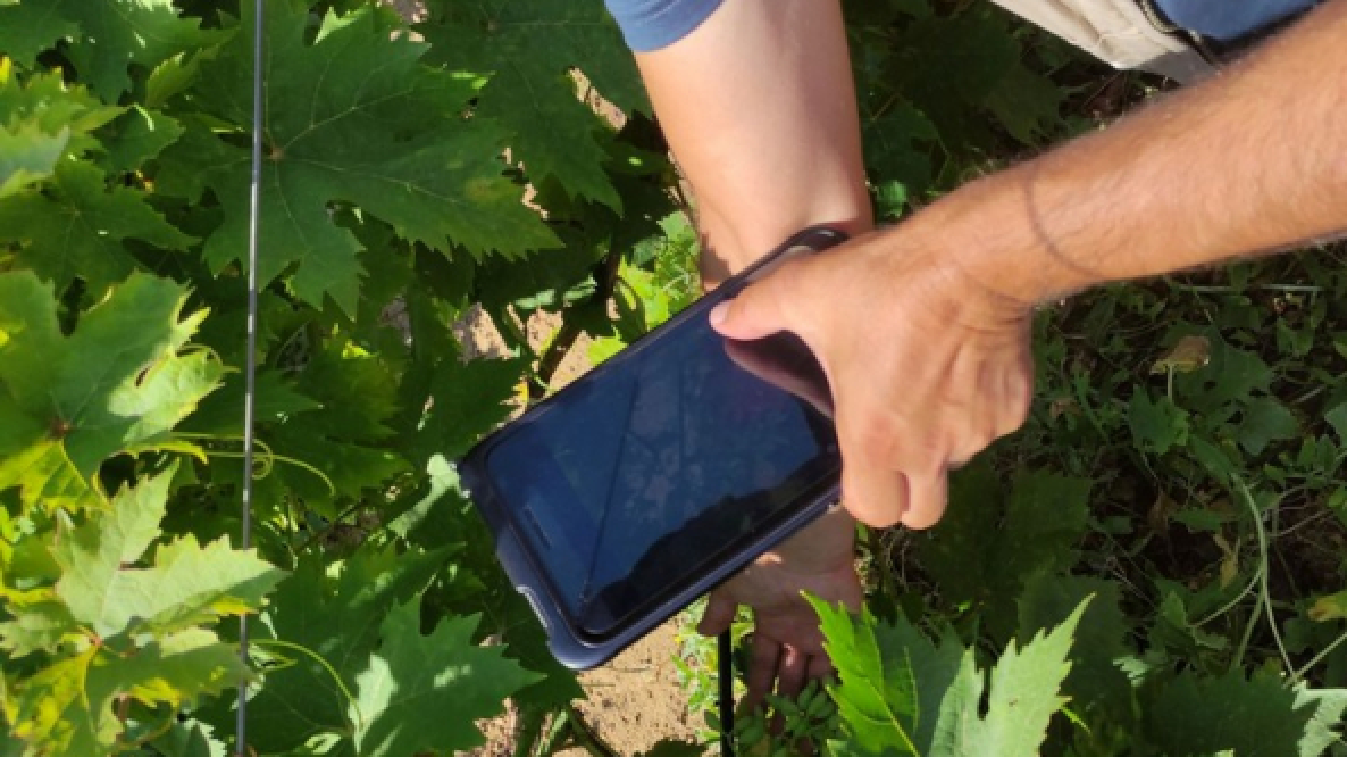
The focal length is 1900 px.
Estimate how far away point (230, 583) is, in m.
0.649
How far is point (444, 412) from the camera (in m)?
0.907
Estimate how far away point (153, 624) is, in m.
0.645
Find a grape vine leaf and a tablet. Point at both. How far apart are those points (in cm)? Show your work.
Grape vine leaf: pixel (348, 153), depth ~ 80.6 cm
Tablet: pixel (659, 473), depth ~ 80.9 cm
Difference across the image ~ 18.9 cm
Depth difference = 80.9 - 80.6 = 0.3 cm
Total distance = sqrt(difference across the image**2 + depth difference**2) = sqrt(18.9**2 + 0.3**2) = 18.9 cm
